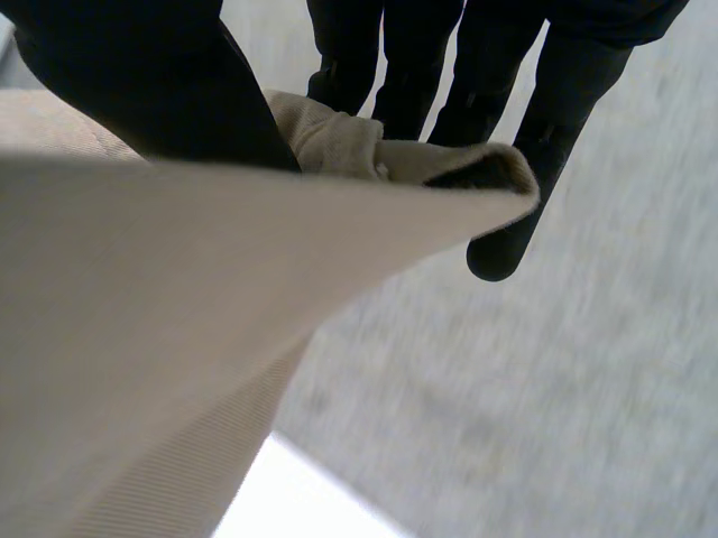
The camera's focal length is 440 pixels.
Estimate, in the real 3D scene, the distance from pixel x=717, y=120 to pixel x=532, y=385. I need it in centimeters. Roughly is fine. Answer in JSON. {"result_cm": 35}
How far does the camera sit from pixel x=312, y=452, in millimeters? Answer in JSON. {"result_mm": 571}
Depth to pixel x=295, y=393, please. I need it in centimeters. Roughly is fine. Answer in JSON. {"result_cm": 58}
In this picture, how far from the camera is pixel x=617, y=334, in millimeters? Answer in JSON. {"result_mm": 484}
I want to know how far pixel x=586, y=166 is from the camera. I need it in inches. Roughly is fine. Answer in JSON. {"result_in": 20}
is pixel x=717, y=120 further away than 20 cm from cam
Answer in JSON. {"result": true}
